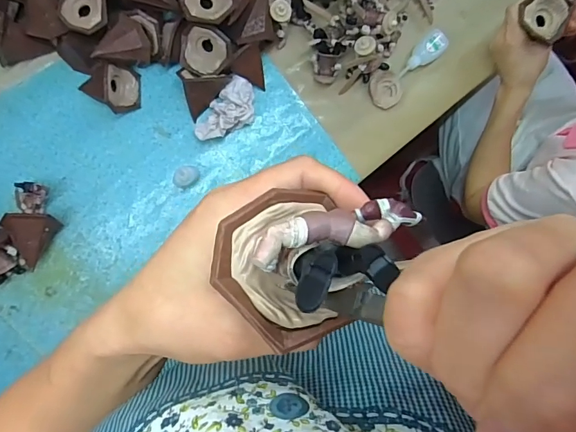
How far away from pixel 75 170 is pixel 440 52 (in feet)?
1.76

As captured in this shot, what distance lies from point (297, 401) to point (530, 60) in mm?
589

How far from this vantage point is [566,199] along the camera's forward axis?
19.17 inches

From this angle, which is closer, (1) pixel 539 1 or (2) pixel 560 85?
(1) pixel 539 1

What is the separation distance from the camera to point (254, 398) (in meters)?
0.19

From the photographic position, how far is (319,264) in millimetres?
132

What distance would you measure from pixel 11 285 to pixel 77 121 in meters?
0.23

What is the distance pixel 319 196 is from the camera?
7.39 inches

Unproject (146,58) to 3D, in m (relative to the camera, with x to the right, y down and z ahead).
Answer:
(-0.178, -0.198, 0.531)

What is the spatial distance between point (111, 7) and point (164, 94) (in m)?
0.12

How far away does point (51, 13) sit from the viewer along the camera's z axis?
509 mm

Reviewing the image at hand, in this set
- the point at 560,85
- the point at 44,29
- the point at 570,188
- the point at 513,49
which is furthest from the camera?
the point at 560,85

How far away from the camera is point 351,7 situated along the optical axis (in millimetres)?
577

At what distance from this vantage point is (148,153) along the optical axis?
0.57m

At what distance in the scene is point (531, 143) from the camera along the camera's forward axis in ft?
2.58

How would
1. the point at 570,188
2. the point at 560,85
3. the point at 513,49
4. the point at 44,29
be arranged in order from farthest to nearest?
the point at 560,85 > the point at 513,49 > the point at 44,29 > the point at 570,188

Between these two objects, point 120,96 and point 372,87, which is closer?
point 120,96

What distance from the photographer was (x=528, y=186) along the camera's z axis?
0.56 meters

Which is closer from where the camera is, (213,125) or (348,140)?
(213,125)

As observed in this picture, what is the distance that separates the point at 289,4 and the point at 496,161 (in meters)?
0.39

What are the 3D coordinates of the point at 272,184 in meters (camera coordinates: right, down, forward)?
(-0.007, -0.014, 0.182)

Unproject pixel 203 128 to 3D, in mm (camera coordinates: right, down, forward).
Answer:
(-112, -115, 558)

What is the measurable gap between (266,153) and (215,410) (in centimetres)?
44.9
